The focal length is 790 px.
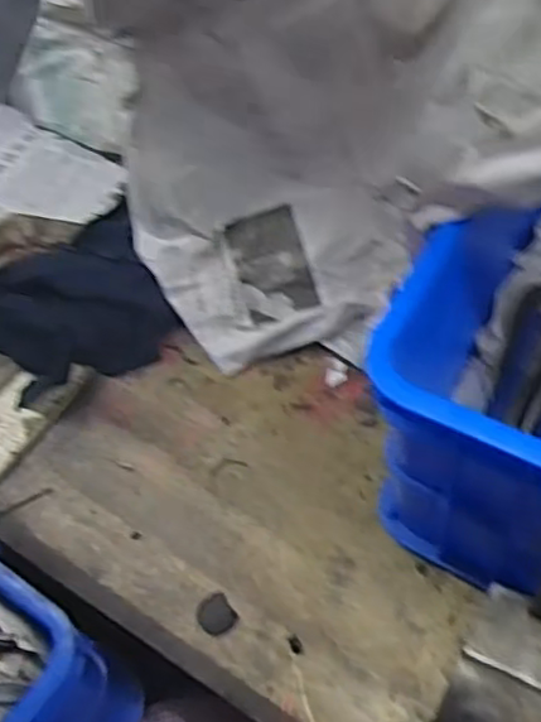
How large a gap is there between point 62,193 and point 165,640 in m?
0.425

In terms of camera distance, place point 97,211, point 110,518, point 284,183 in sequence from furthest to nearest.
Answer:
point 97,211 → point 284,183 → point 110,518

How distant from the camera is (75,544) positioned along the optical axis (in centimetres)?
55.8

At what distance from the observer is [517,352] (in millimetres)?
563

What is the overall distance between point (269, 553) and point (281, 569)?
15mm

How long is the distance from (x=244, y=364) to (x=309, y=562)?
0.538 feet

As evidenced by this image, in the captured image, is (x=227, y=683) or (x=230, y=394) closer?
(x=227, y=683)

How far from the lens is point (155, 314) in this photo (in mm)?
640

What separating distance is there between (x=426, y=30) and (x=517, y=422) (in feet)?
0.928

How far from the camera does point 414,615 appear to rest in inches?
20.09

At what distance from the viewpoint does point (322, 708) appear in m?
0.487

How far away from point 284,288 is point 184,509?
0.619 feet

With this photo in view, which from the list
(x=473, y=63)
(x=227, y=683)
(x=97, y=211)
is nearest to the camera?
(x=473, y=63)

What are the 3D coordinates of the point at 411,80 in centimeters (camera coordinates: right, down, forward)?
(10.5, -20.8, 57.6)

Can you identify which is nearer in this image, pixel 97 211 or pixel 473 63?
pixel 473 63

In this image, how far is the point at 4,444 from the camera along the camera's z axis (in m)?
0.612

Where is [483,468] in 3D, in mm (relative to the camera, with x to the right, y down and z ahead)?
(105, 53, 385)

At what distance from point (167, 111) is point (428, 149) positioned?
20.1 cm

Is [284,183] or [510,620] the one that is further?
[284,183]

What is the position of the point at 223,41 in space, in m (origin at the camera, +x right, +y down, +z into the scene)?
(-0.033, -0.228, 0.564)

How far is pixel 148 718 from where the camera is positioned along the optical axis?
0.660 metres

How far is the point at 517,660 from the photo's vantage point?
0.442 meters

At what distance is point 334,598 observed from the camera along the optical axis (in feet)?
1.716
